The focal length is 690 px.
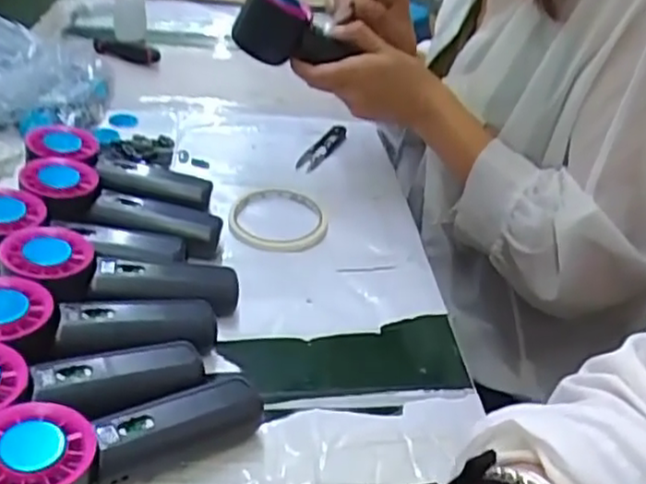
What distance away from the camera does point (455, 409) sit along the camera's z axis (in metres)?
0.45

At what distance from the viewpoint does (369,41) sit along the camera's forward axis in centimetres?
59.7

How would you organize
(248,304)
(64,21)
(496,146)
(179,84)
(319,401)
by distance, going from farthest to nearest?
(64,21) > (179,84) > (496,146) > (248,304) > (319,401)

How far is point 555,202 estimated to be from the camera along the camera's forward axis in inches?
21.20

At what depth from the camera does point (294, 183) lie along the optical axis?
65.7 centimetres

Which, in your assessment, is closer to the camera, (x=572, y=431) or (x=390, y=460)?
(x=572, y=431)

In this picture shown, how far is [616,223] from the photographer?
1.735 ft

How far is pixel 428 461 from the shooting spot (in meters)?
0.41

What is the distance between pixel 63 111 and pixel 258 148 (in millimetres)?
197

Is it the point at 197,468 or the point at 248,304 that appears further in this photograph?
the point at 248,304

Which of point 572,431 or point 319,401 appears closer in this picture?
point 572,431

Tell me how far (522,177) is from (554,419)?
1.023 feet

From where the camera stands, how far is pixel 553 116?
0.56 m

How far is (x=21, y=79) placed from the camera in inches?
25.83

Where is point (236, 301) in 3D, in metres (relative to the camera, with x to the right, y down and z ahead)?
(-0.063, 0.044, 0.501)

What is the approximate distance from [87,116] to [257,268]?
0.28m

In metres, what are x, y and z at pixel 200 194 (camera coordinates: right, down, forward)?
(-0.105, -0.041, 0.587)

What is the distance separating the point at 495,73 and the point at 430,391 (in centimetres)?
30.1

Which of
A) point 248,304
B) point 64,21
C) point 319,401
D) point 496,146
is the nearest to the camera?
point 319,401

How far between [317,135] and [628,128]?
334mm

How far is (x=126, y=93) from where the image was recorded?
2.895 feet

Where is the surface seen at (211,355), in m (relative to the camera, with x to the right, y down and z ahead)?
(-0.075, 0.077, 0.464)

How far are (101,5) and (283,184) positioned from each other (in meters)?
0.52
